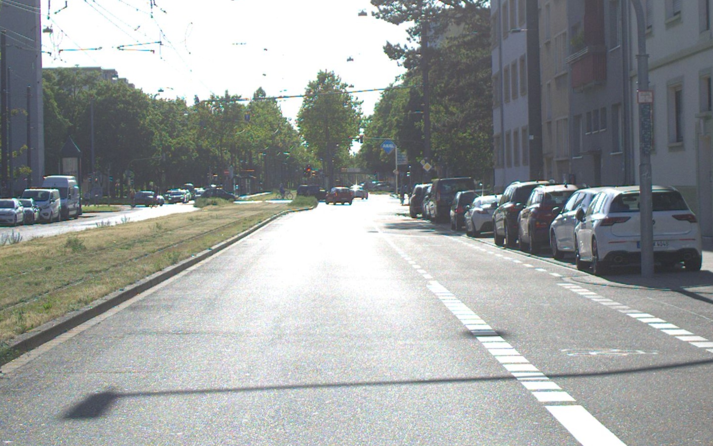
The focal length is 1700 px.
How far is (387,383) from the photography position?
1315cm

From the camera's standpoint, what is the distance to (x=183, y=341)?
56.0 ft

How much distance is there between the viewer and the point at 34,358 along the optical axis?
15231mm

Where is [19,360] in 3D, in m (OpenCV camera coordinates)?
(-2.85, 1.15, 14.33)

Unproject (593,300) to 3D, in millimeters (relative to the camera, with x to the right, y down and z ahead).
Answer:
(3100, 1009, 22321)

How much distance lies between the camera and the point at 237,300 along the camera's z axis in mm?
22718

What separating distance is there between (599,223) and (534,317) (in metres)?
10.3

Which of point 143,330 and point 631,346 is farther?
point 143,330

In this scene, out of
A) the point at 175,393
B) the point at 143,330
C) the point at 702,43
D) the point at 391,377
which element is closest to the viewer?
the point at 175,393

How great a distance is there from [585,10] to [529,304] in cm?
4074

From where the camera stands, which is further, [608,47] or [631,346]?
[608,47]

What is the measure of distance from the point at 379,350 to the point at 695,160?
27976mm

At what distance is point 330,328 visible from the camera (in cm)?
1839

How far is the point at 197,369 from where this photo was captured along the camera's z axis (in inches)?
564

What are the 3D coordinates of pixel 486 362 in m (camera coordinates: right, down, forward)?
(1.13, 1.20, 14.72)

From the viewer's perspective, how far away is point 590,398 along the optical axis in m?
12.1

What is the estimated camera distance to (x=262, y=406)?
1185cm

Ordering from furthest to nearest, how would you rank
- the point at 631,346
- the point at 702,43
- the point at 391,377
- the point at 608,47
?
the point at 608,47, the point at 702,43, the point at 631,346, the point at 391,377

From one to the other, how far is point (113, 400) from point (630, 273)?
16633mm

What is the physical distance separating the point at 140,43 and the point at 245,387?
36659 mm

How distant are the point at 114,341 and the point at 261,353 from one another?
201 centimetres

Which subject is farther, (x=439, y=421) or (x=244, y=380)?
(x=244, y=380)

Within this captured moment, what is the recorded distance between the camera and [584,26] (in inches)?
2399
